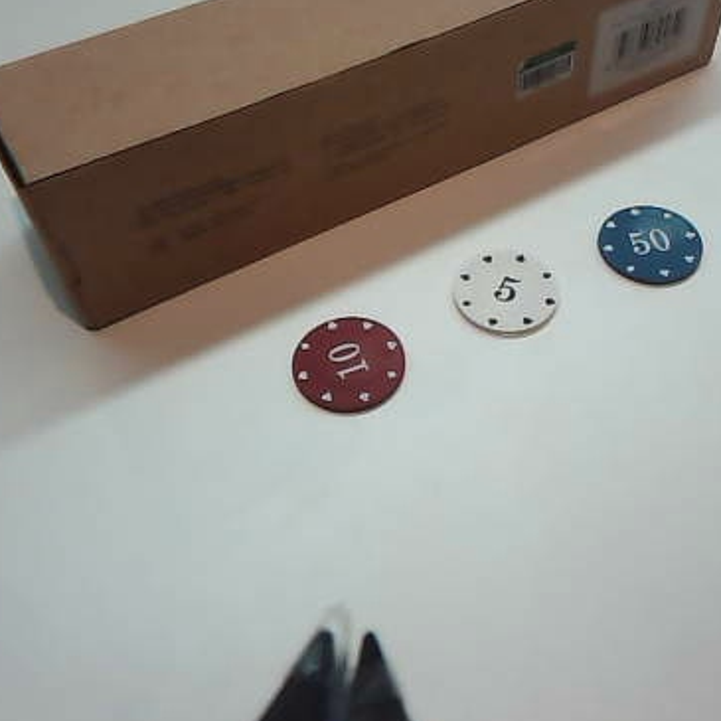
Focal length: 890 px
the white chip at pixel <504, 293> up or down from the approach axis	down
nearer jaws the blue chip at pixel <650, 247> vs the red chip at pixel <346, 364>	red chip
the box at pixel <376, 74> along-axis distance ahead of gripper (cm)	24.1
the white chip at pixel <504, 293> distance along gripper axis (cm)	21.8
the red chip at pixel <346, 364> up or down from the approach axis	down
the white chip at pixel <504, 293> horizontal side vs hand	right
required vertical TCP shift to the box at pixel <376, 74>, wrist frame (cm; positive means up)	0.2
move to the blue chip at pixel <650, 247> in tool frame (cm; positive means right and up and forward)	[8.9, -6.2, 23.9]
